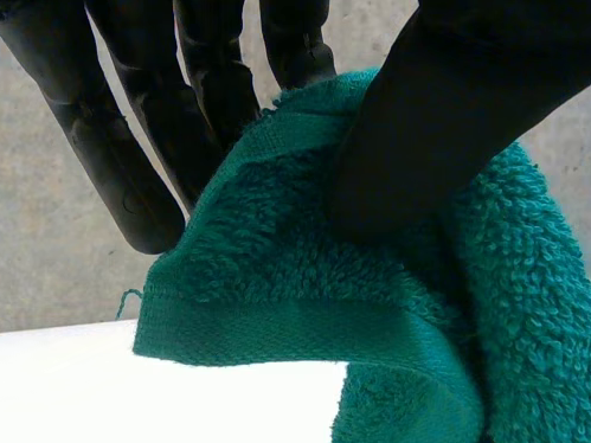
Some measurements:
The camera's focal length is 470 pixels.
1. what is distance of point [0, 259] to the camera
About 59.8 cm
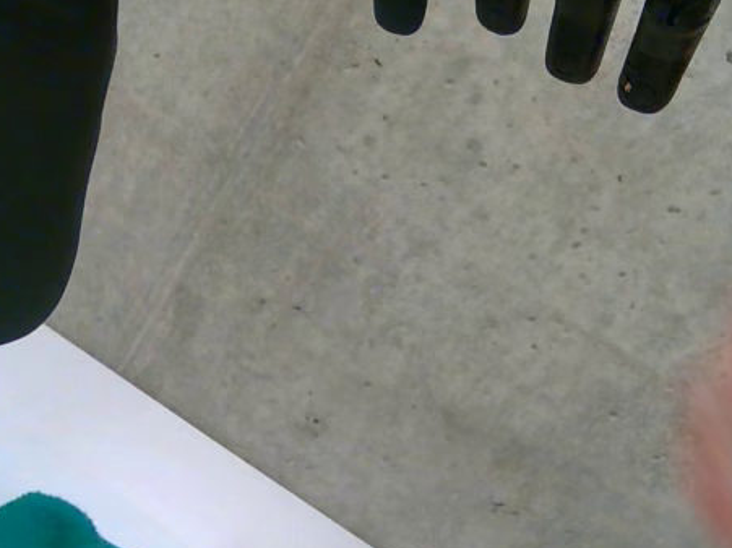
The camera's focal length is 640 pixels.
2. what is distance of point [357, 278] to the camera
About 65.3 cm
